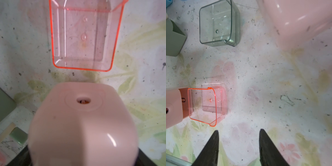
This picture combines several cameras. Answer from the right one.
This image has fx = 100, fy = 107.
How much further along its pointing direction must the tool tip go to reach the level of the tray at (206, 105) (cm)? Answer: 9 cm
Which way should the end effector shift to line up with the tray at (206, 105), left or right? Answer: left
